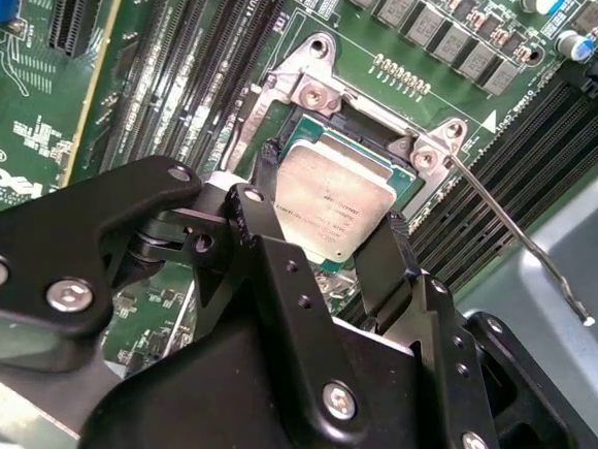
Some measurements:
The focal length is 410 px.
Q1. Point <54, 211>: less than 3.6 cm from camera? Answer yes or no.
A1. No.

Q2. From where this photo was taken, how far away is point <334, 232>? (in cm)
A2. 15.3 cm.

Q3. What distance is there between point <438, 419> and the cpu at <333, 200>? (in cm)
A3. 8.6 cm.

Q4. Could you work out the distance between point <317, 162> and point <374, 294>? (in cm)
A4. 4.8 cm.

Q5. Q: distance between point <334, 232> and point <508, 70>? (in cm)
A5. 7.8 cm.

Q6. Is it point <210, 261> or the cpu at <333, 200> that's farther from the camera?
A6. The cpu at <333, 200>.

